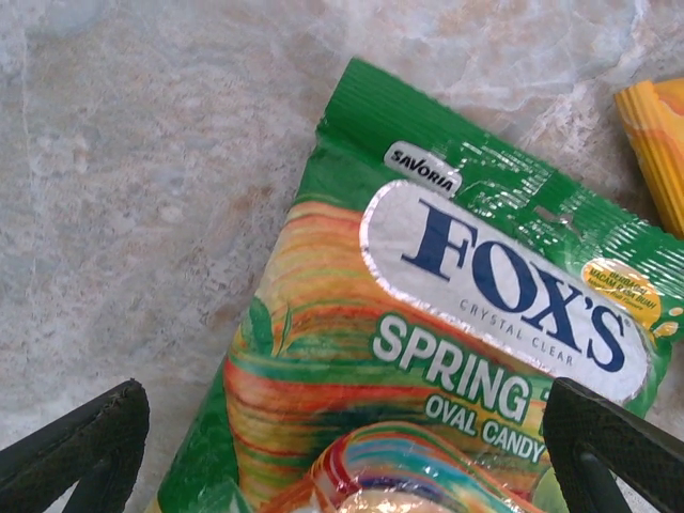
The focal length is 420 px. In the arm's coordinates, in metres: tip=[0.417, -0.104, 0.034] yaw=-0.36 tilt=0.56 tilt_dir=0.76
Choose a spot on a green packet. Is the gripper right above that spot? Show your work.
Green packet: pixel (428, 321)
Going straight down, the gripper lands at: (346, 402)
Gap right in the image ≈ 0.020 m
Gap up in the image ≈ 0.017 m
Image right, in the arm's axes = (cos(yaw), sin(yaw)) = (cos(-0.36), sin(-0.36)) = (0.936, -0.352)
Image up, in the arm's axes = (-sin(yaw), cos(yaw)) = (0.352, 0.936)
Move = gap right * image right + gap up * image up = 0.020 * (0.936, -0.352) + 0.017 * (0.352, 0.936) = (0.025, 0.009) m
Goal = tip + move = (0.417, -0.104) + (0.025, 0.009) = (0.442, -0.095) m
Length of the move = sqrt(0.025^2 + 0.009^2) = 0.027 m
Lined up (within 0.02 m)? 0.027 >= 0.02, so no
